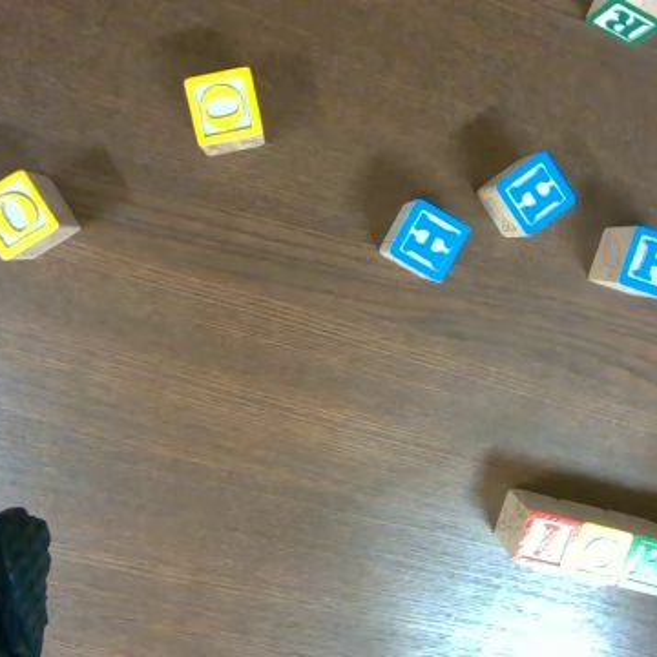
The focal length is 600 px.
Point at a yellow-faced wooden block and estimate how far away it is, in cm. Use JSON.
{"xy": [595, 555], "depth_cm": 31.1}
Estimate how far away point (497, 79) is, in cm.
30.3
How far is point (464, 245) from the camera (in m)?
0.313
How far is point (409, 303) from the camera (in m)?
0.315
